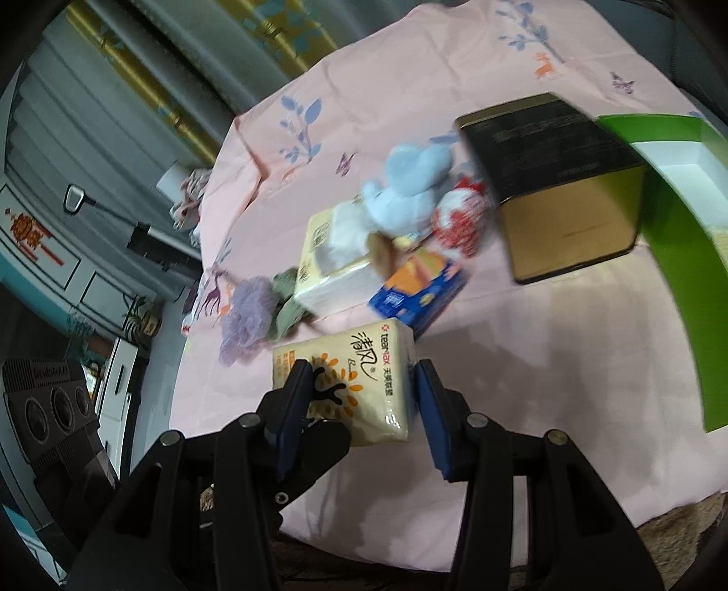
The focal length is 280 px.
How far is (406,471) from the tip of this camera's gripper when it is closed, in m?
0.10

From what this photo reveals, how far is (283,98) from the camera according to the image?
52.0 cm

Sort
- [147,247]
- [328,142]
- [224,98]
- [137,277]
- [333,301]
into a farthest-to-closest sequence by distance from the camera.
[137,277], [147,247], [224,98], [328,142], [333,301]

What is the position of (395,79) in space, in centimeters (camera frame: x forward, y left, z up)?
(44.0, -6.1, 44.5)

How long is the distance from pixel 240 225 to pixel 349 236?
44.6 centimetres

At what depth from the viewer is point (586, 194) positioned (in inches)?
4.76

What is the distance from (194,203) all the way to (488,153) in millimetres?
804

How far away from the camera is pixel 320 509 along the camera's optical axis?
0.18 meters

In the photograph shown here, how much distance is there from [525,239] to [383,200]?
0.432ft

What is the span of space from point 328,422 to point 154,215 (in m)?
1.79

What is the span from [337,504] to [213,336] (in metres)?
0.33

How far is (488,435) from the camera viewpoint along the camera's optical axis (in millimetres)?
67

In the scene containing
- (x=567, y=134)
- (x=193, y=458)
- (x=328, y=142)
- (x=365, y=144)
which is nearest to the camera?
(x=193, y=458)

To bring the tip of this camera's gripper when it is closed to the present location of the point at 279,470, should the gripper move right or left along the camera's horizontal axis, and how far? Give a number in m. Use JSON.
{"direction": "left", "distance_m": 0.025}

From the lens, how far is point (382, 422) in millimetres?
96

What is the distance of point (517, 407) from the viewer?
0.15m

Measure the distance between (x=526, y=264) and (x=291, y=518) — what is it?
11.31 inches

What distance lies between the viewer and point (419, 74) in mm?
420

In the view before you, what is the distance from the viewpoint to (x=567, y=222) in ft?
0.47

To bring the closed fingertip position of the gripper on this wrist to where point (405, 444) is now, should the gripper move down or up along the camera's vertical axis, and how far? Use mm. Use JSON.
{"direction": "down", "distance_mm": 69}

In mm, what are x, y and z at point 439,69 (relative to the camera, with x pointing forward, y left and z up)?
(402, -147, 454)

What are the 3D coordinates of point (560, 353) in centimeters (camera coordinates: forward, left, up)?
(15.4, -13.3, -3.8)

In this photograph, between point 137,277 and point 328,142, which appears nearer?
point 328,142

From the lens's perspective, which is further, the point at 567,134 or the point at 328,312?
the point at 328,312

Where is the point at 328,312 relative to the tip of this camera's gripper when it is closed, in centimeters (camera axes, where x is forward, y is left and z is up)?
(15.9, 4.0, 2.1)

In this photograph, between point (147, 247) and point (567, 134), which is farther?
point (147, 247)

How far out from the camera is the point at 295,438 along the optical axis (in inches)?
3.12
